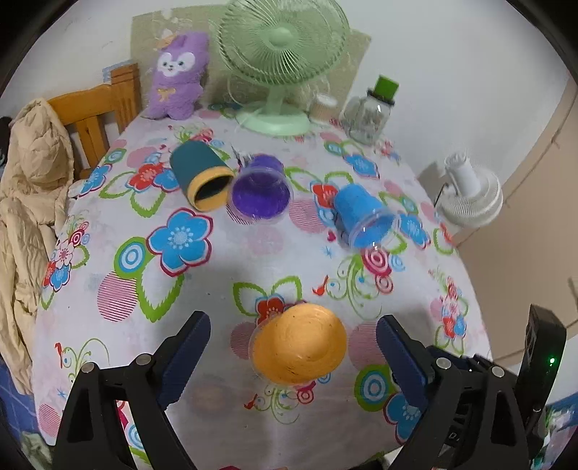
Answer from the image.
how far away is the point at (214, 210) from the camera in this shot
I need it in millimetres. 281 millimeters
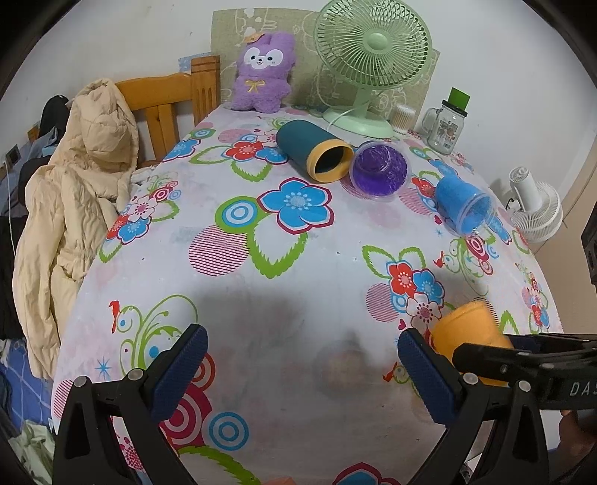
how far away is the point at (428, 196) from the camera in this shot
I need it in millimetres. 313 millimeters
